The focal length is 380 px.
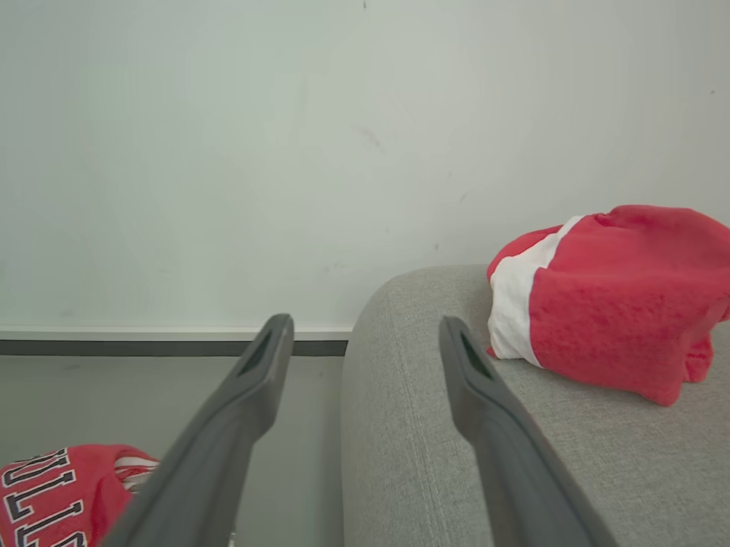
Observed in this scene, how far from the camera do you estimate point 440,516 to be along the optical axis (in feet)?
0.638

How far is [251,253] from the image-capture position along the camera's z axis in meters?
0.650

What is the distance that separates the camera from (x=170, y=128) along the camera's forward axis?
21.51 inches

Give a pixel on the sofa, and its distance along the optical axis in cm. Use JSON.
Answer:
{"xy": [646, 449], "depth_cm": 19.7}

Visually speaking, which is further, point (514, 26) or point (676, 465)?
point (514, 26)

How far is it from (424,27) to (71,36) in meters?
0.460

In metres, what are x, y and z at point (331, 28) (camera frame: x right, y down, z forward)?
(-0.044, -0.320, 0.503)

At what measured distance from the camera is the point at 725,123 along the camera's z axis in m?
0.588

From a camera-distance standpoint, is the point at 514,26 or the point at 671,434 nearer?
the point at 671,434

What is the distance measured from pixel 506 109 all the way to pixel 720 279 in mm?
461

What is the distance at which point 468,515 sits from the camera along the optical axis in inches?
7.41

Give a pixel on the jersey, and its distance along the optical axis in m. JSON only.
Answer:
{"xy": [44, 493], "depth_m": 0.333}

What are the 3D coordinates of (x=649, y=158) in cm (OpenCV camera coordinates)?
(47.3, -19.3, 61.2)

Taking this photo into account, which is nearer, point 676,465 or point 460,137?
point 676,465

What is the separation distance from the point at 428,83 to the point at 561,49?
0.192 meters

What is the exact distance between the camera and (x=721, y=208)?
0.664 meters

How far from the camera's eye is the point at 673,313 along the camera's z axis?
18.5 cm

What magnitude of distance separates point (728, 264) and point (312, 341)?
65.0cm

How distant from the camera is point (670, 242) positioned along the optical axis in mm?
236
